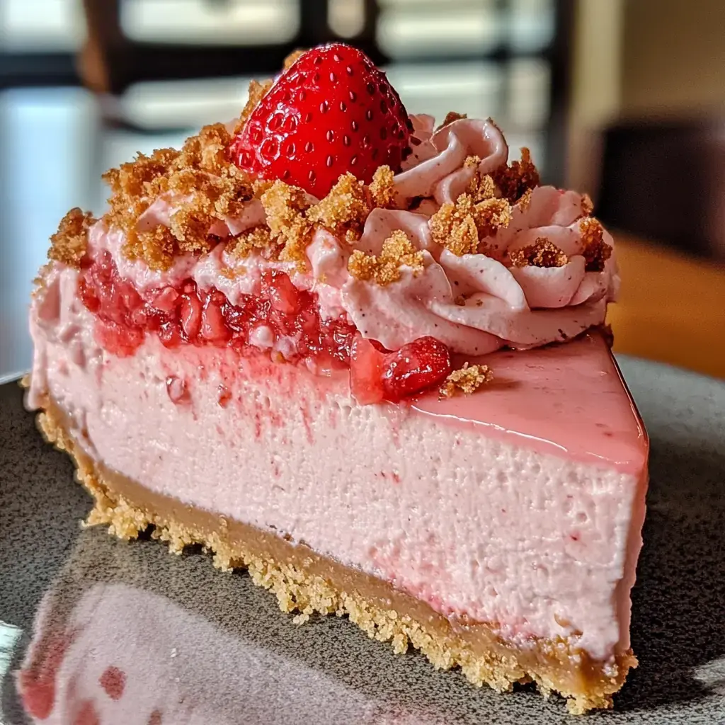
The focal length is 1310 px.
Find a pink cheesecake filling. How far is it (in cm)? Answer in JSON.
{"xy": [381, 465], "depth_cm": 21.7}
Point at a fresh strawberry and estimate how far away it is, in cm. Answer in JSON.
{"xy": [325, 122], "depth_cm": 22.6}
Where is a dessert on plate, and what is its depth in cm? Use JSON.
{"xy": [362, 379], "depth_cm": 21.2}
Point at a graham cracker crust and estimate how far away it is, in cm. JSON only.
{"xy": [341, 588], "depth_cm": 23.2}
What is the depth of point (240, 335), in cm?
22.9
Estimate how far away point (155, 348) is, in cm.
24.3
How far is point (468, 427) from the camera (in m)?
0.203
